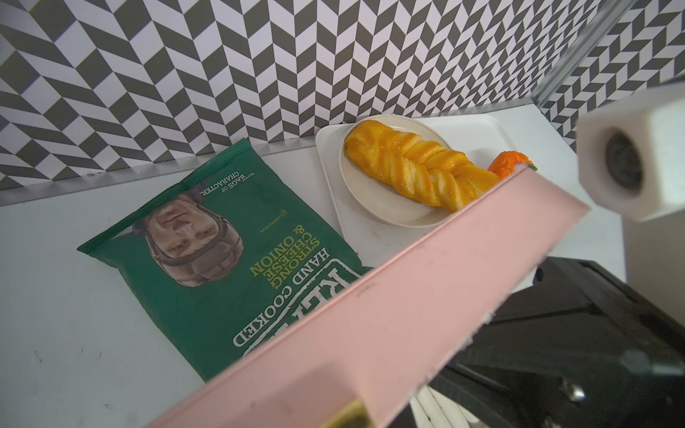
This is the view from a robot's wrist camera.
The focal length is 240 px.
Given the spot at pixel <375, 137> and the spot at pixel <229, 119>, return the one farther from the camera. spot at pixel <375, 137>
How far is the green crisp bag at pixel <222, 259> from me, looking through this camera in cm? 27.2
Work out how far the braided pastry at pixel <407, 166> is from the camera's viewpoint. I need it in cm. 34.6
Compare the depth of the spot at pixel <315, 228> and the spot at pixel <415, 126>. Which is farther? spot at pixel <415, 126>
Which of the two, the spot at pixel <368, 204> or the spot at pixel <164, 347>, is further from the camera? spot at pixel <368, 204>
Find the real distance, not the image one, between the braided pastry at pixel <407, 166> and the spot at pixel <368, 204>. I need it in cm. 7.6
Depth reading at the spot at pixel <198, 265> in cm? 26.4
